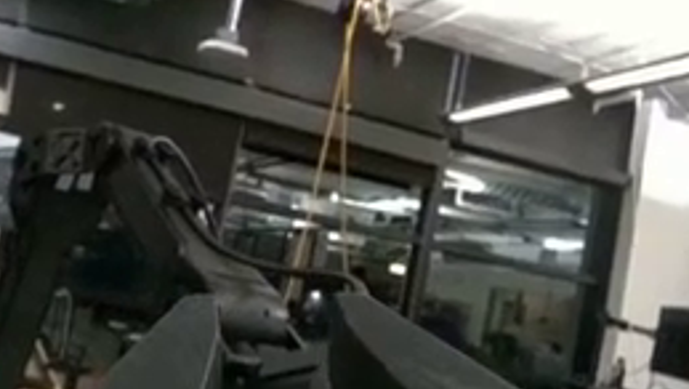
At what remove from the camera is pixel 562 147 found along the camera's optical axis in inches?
231.67

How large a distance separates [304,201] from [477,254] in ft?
3.916

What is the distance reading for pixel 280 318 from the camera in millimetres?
459

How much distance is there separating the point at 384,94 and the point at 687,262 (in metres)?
2.053

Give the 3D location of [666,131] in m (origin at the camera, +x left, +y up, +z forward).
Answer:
(-1.971, 0.392, 5.752)

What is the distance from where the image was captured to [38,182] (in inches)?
26.22

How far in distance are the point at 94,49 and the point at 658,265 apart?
11.875 ft

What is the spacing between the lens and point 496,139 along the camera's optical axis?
18.803 feet

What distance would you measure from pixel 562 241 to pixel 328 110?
1787 millimetres

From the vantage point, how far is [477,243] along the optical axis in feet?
18.677

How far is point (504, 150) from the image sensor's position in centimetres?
574.8

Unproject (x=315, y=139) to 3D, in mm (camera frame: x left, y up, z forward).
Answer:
(195, 335, 5334)

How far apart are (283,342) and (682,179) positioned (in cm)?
556.8

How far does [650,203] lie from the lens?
5690 millimetres

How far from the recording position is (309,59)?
5350 mm

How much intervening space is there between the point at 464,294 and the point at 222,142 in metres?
1.813

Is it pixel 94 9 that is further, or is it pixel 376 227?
pixel 376 227

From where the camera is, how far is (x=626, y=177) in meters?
5.990

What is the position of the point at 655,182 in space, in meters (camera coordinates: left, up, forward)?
(-1.891, 0.076, 5.703)
